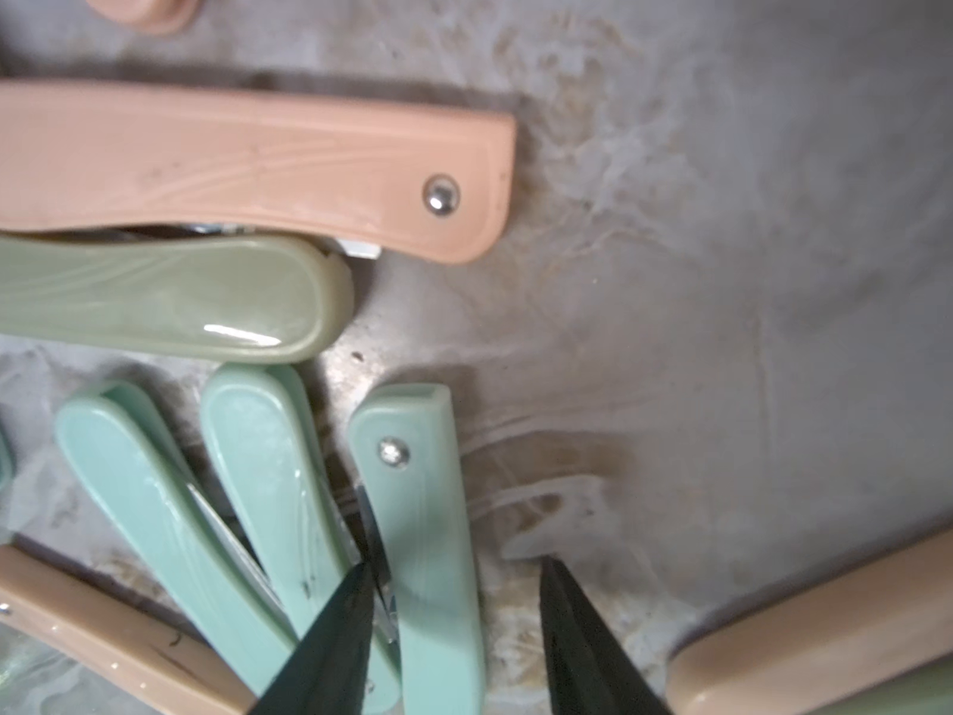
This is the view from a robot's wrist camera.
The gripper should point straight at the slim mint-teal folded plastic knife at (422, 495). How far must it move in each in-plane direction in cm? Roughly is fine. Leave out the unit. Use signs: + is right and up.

-1, 3

